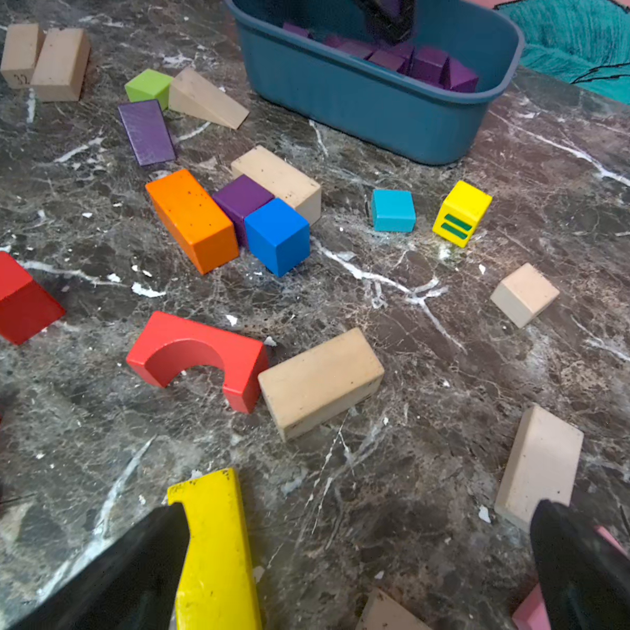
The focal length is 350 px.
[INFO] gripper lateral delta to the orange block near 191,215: 10.3 centimetres left.
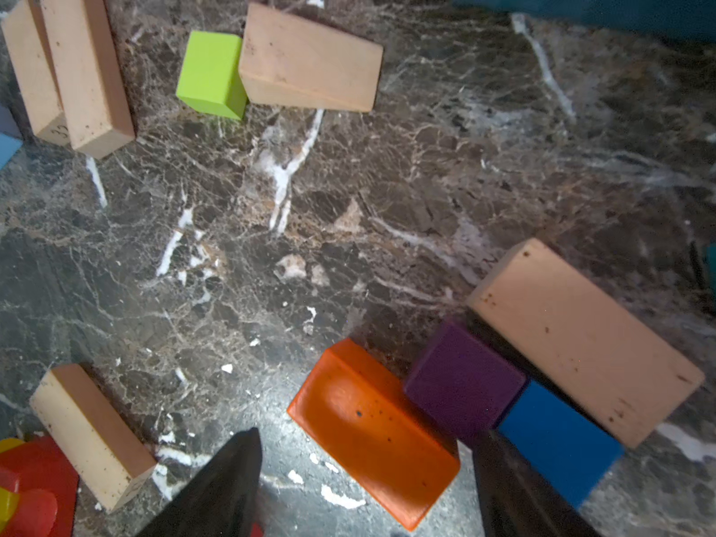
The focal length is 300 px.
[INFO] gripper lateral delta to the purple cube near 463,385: 3.4 centimetres right.
